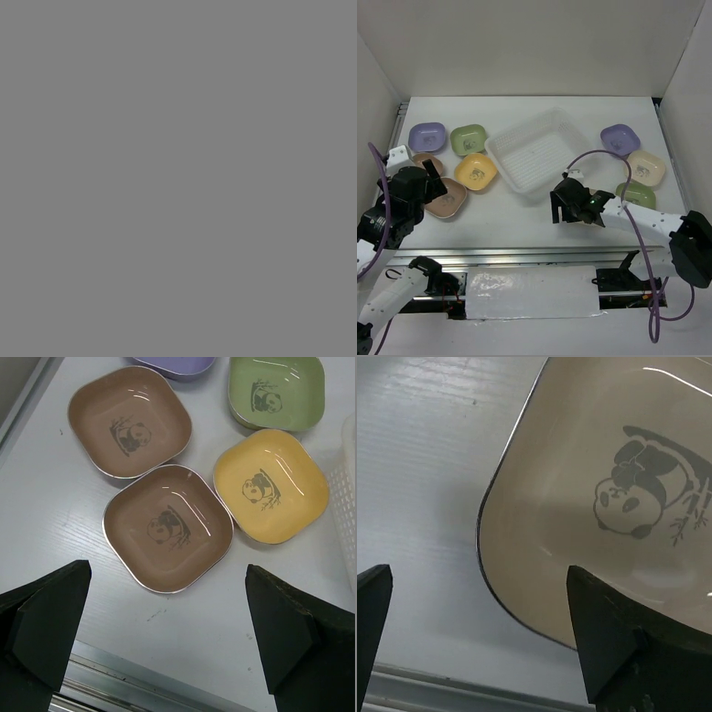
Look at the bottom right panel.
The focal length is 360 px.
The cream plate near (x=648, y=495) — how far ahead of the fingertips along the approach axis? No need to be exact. I'd say 0.04 m.
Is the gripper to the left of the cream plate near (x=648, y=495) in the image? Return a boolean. True
